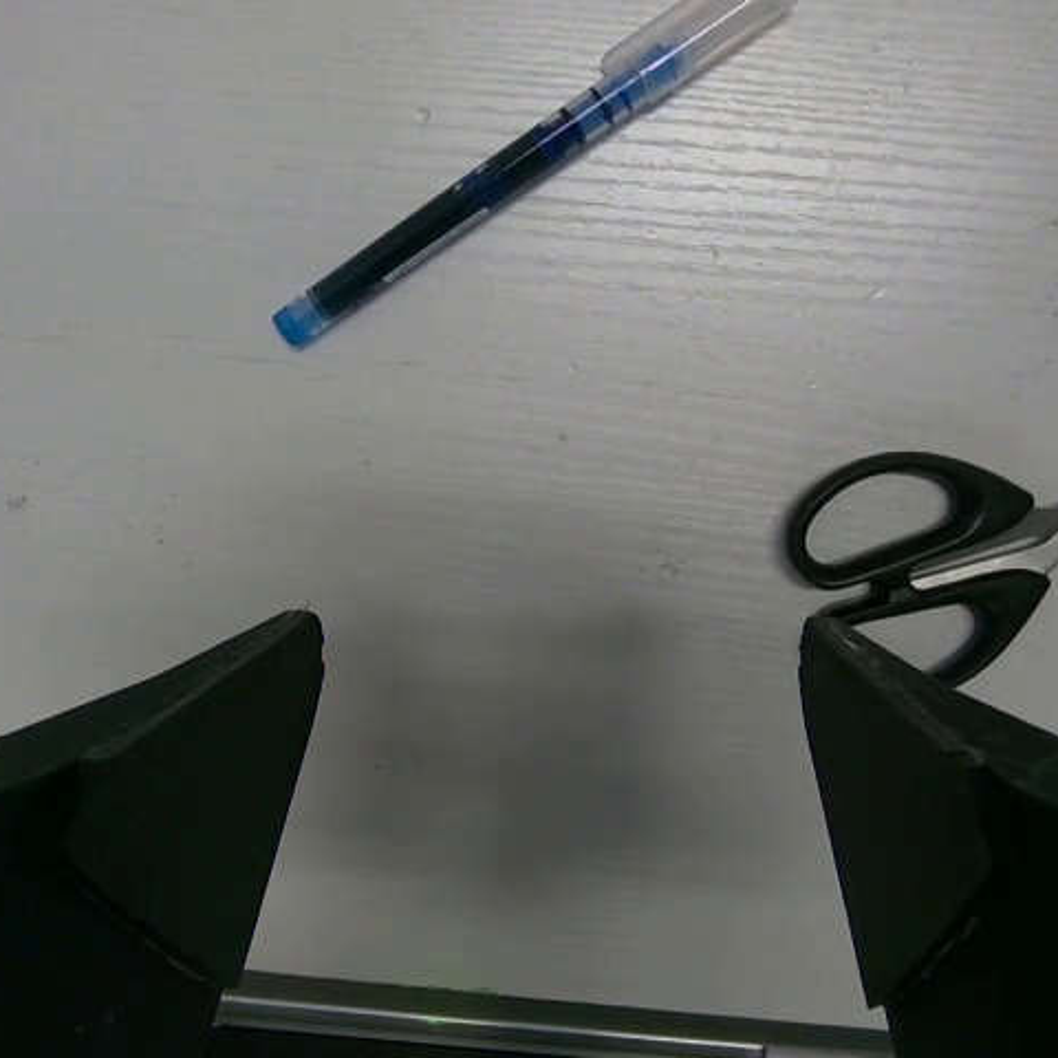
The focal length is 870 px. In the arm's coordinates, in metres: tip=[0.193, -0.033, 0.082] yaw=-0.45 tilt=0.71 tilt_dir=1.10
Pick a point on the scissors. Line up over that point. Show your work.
Scissors: at (988, 560)
Where the gripper would land: (564, 551)
Offset right in the picture ≈ 0.107 m
Offset up in the picture ≈ -0.001 m
Picture right, in the arm's axes = (cos(yaw), sin(yaw)) = (cos(-0.45), sin(-0.45)) = (0.900, -0.435)
Picture up, in the arm's axes = (-sin(yaw), cos(yaw)) = (0.435, 0.900)
Move = offset right × picture right + offset up × picture up = 0.107 × (0.900, -0.435) + (-0.001) × (0.435, 0.900) = (0.096, -0.047) m
Target = tip + move = (0.193, -0.033) + (0.096, -0.047) = (0.289, -0.080) m
Distance to move = √(0.096² + (-0.047)²) = 0.107 m
Lined up already (within 0.02 m)? 0.107 ≥ 0.02, so no
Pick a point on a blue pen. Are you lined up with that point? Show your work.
Blue pen: at (695, 34)
Where the gripper would land: (564, 551)
Offset right in the picture ≈ 0.031 m
Offset up in the picture ≈ 0.122 m
Picture right, in the arm's axes = (cos(yaw), sin(yaw)) = (cos(-0.45), sin(-0.45)) = (0.900, -0.435)
Picture up, in the arm's axes = (-sin(yaw), cos(yaw)) = (0.435, 0.900)
Move = offset right × picture right + offset up × picture up = 0.031 × (0.900, -0.435) + 0.122 × (0.435, 0.900) = (0.081, 0.096) m
Target = tip + move = (0.193, -0.033) + (0.081, 0.096) = (0.274, 0.063) m
Distance to move = √(0.081² + 0.096²) = 0.126 m
Lined up (within 0.02 m)? 0.126 ≥ 0.02, so no
